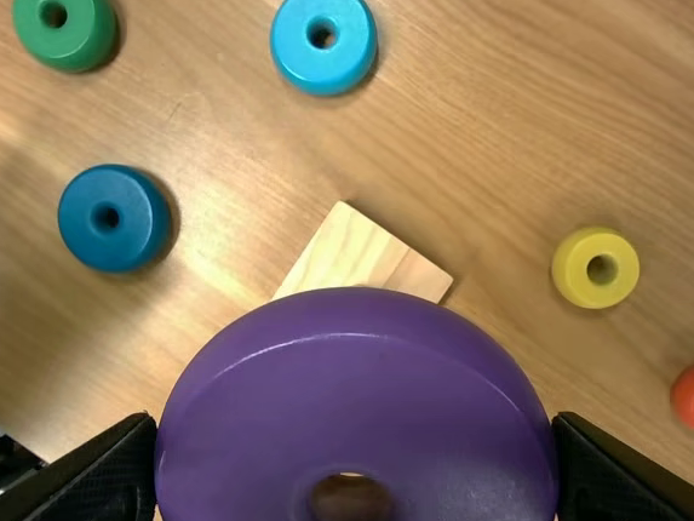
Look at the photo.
Operator: What distance is the surface at (598, 118) from the camera at?
Robot: approximately 28.3 cm
Operator: distance from the surface at (35, 215) to the surface at (598, 118)?
Robot: approximately 36.5 cm
Operator: The surface at (511, 177) is how far from the camera?
Robot: approximately 29.0 cm
Operator: Please tell me the depth of the surface at (24, 422) as seen from the camera.
Robot: approximately 32.4 cm
Operator: Given the surface at (35, 215) and the surface at (429, 355), return the one farther from the camera.
Robot: the surface at (35, 215)
Operator: Measure how far the surface at (429, 355) and the surface at (6, 325) are from each other.
Robot: approximately 34.7 cm
Operator: Say the depth of the surface at (6, 325).
Robot: approximately 31.9 cm
Operator: Taking depth into account, what's the distance between the surface at (511, 177) and the surface at (1, 459)?
Robot: approximately 40.7 cm
